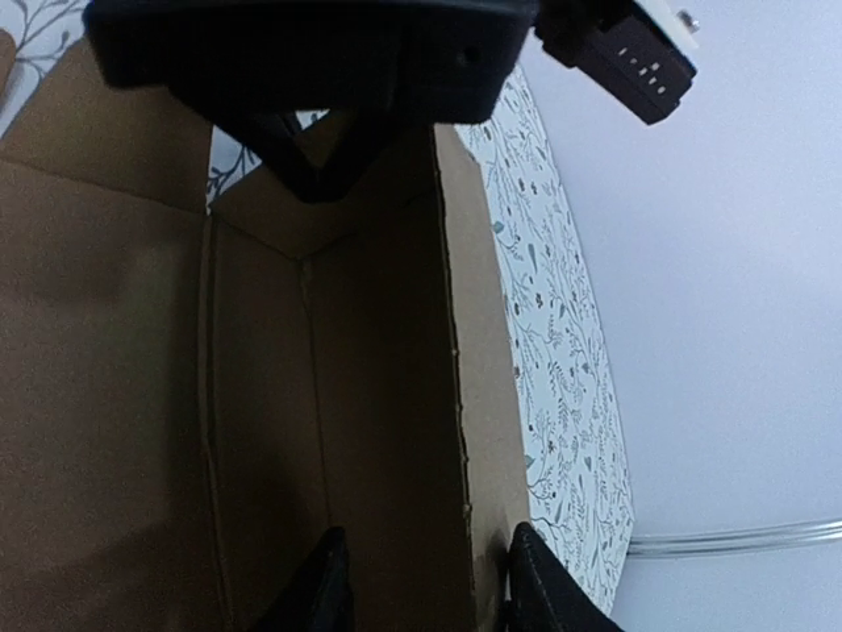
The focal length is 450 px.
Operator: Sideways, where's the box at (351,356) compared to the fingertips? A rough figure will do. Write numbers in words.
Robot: one inch left
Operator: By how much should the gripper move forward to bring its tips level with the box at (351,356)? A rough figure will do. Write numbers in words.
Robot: three inches
